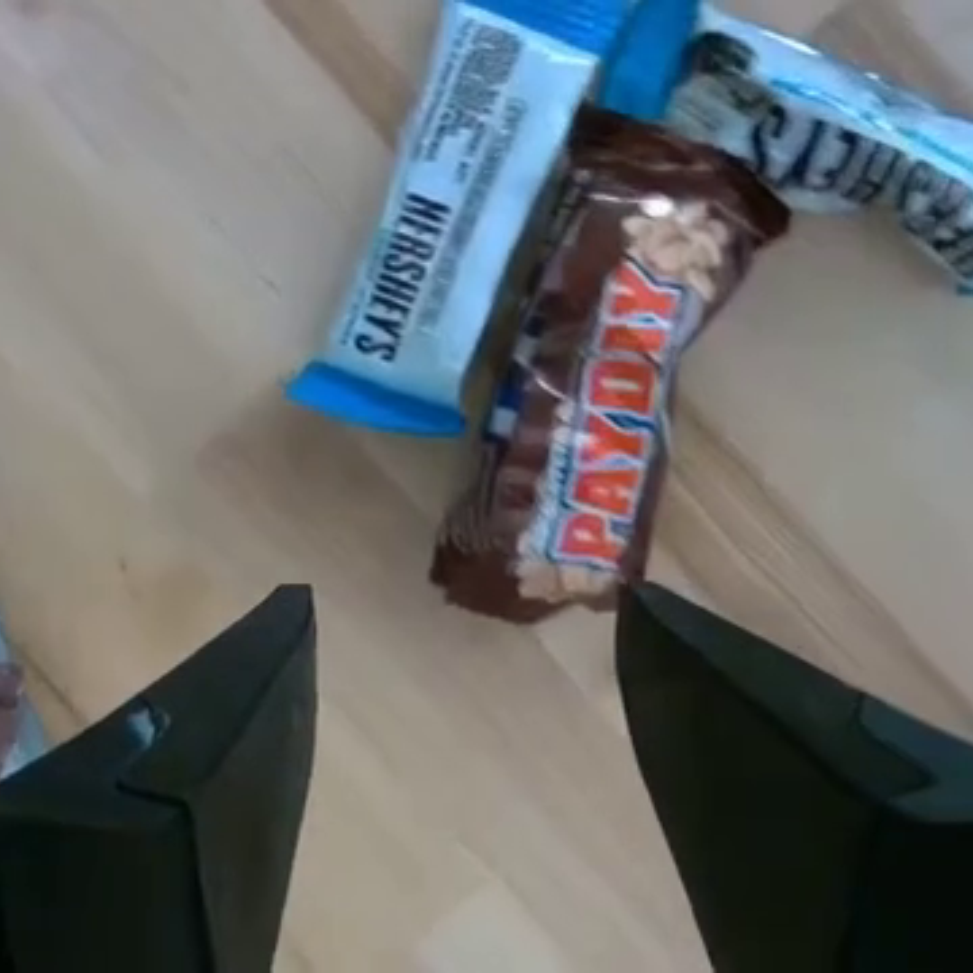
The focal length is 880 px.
<question>Am I, at my fingertips, closer than 8.8 cm to the brown PayDay bar seen at (609, 406)?</question>
<answer>Yep</answer>
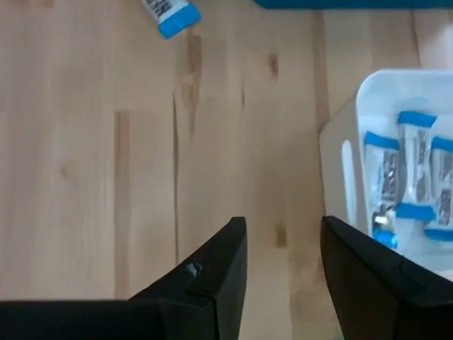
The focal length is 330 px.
<question>Am I, at my fingertips, closer than 5.3 cm to the white plastic tray seen at (344, 150)?</question>
<answer>Nope</answer>
